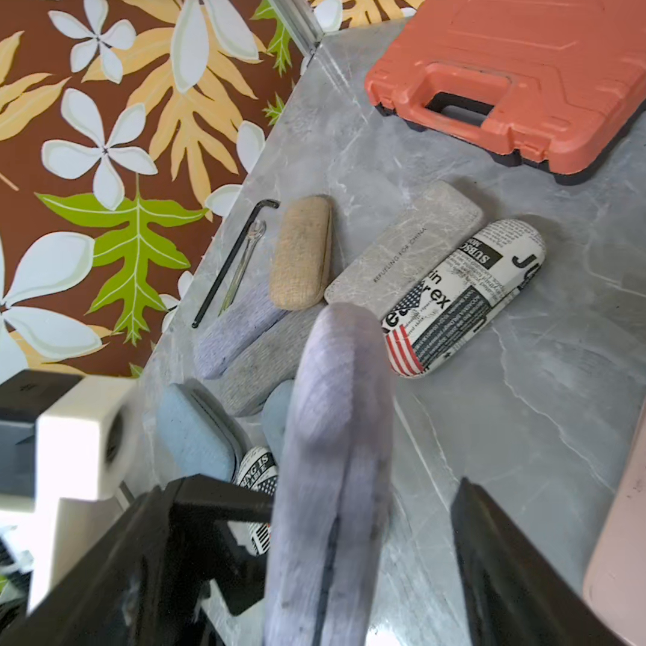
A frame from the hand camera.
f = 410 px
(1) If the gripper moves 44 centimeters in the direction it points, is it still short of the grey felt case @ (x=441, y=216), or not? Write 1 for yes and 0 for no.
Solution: 0
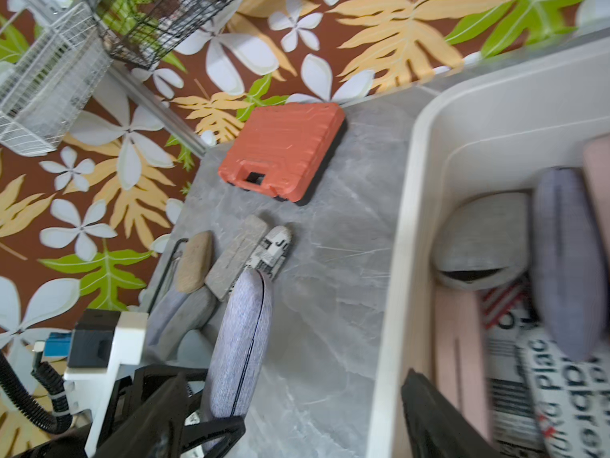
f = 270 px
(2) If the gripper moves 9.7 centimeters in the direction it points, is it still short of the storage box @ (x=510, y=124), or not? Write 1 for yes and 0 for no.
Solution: 1
